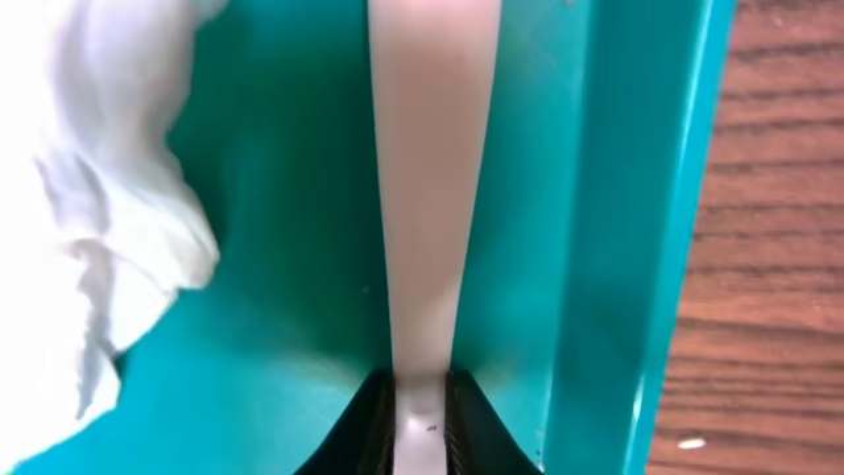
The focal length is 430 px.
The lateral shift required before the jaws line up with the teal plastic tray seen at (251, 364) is 3.7 centimetres left.
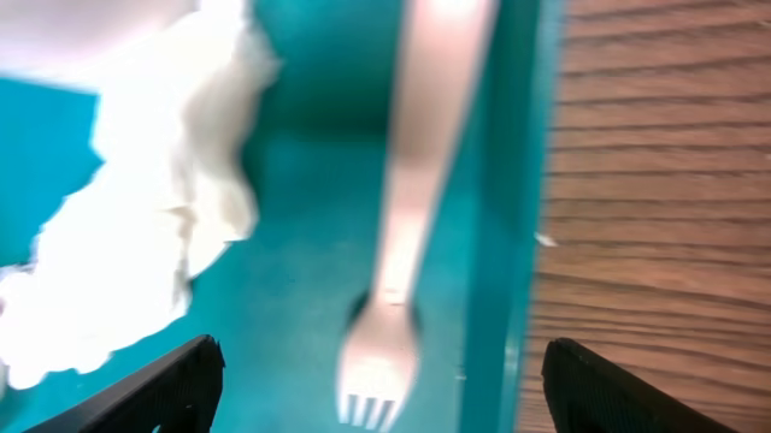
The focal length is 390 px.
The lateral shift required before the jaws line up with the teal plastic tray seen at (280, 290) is 3.5 centimetres left.
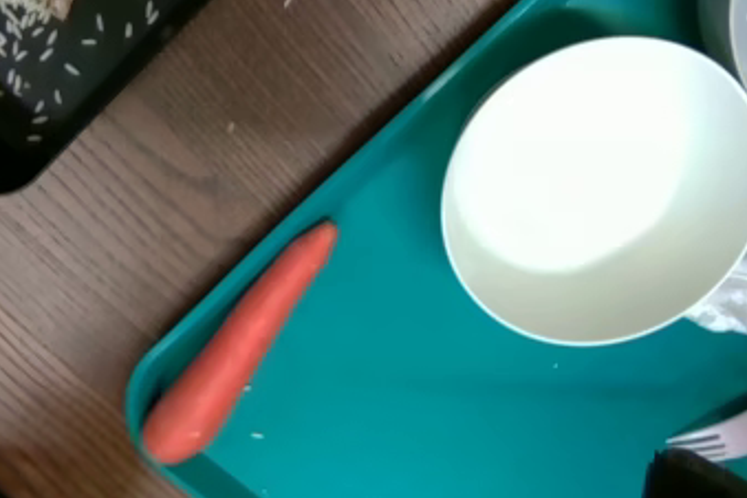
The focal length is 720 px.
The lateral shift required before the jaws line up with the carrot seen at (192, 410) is 4.9 centimetres left.
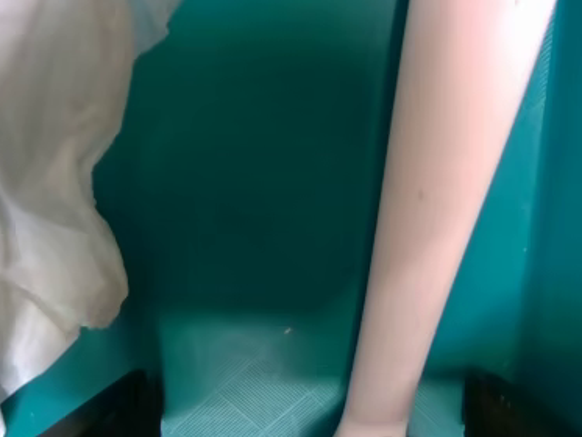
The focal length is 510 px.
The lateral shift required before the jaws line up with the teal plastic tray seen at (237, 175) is 1.2 centimetres left.
